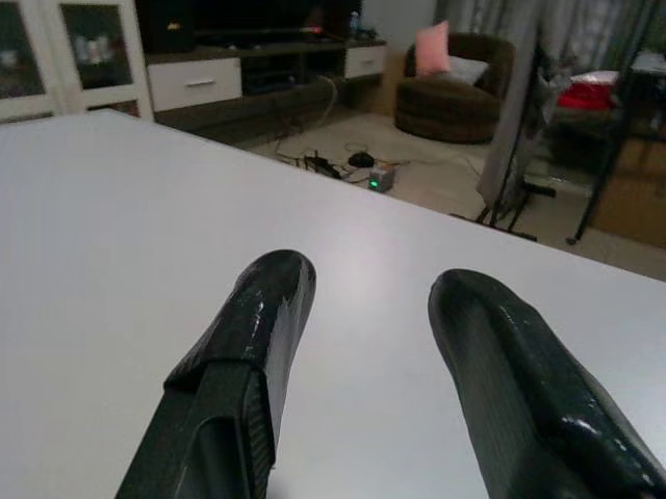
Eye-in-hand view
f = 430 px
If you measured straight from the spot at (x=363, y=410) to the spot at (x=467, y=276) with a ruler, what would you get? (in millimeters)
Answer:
103mm
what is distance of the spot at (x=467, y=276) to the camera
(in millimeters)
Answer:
89mm
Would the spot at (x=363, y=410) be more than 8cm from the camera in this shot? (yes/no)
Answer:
Yes
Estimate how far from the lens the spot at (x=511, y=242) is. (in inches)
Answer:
12.2in
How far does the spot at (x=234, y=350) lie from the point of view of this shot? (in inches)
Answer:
2.4in
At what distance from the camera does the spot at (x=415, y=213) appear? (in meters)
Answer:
0.346m
